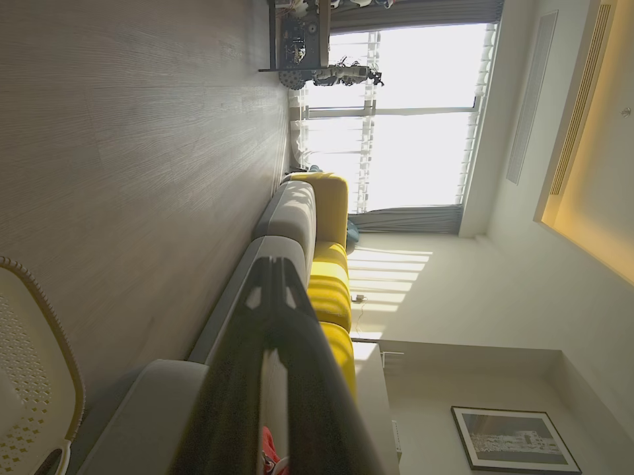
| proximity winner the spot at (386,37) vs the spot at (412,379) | The spot at (412,379). |
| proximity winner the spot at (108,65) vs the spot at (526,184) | The spot at (108,65). |
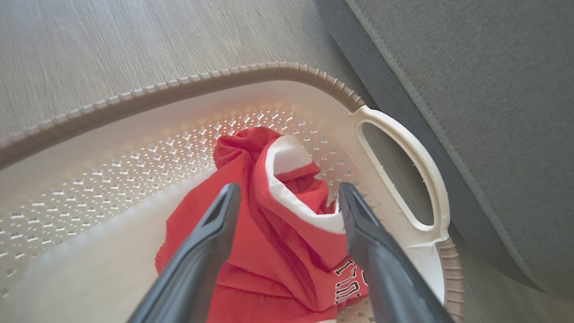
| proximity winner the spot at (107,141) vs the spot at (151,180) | The spot at (107,141). |
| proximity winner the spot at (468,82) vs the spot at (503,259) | The spot at (468,82). |
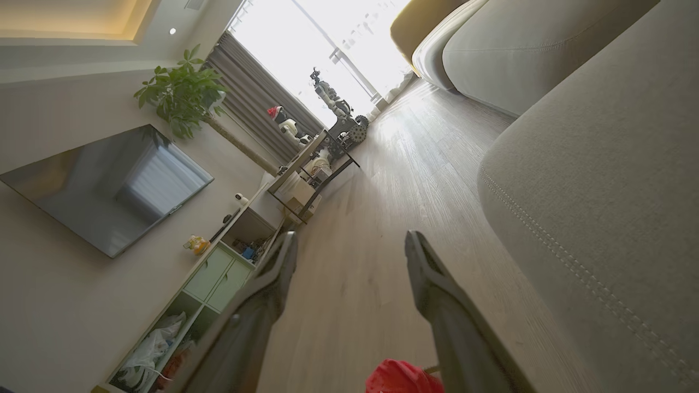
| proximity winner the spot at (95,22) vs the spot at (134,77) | The spot at (95,22). |
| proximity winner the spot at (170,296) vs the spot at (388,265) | The spot at (388,265). |
